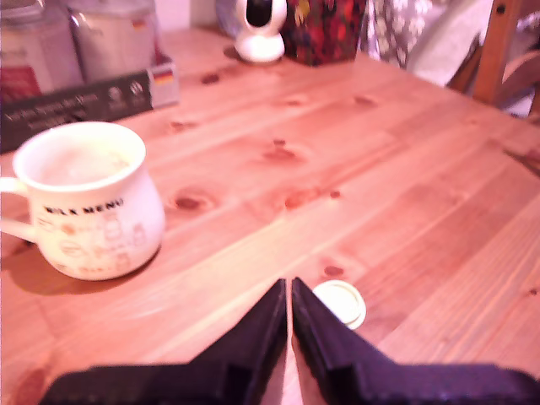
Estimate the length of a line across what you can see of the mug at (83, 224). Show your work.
True span ≈ 11.6 cm
Edges: (55, 127), (100, 280)
Span in pixels = √((100 − 55)² + (280 − 127)²) = 159 px
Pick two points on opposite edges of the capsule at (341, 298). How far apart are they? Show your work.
True span ≈ 3.3 cm
Edges: (326, 282), (363, 320)
Span in pixels = √((363 − 326)² + (320 − 282)²) = 53 px
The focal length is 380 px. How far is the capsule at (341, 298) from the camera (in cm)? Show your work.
Depth = focal length × true span / span in pixels = 380 × 3.3 / 53 = 23.7 cm
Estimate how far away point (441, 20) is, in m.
0.685
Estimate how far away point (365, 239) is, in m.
0.350
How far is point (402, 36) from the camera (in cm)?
73.6
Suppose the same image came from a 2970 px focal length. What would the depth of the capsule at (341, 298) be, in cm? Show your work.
Depth = focal length × true span / span in pixels = 2970 × 3.3 / 53 = 184.9 cm
